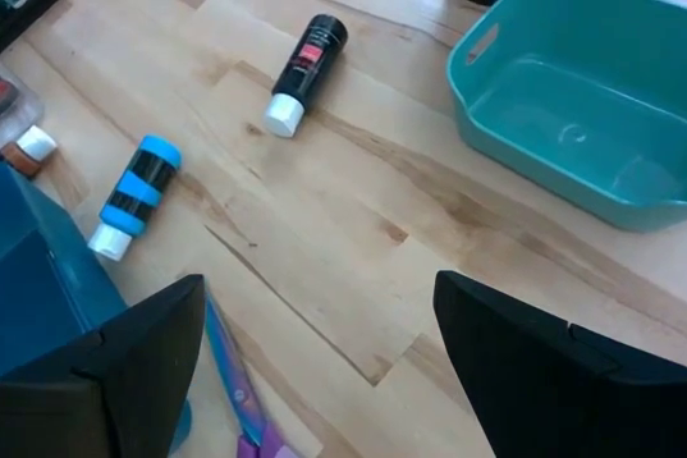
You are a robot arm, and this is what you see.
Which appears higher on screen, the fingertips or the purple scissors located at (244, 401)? the fingertips
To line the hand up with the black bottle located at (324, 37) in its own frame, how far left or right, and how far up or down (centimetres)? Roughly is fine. right: 2 centimetres, then up: 8 centimetres
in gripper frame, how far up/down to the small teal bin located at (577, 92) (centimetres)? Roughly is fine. up: 4 centimetres
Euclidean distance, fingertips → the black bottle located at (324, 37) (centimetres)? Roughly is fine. about 27 centimetres
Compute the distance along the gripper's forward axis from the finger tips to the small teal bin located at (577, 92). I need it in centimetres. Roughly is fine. about 19 centimetres
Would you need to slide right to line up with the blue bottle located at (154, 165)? no
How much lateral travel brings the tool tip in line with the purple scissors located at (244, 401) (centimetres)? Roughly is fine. left: 4 centimetres
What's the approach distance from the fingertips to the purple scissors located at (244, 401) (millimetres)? about 102 millimetres
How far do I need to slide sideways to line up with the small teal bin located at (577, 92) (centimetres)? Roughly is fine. right: 18 centimetres
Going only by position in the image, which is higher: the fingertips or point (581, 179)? point (581, 179)
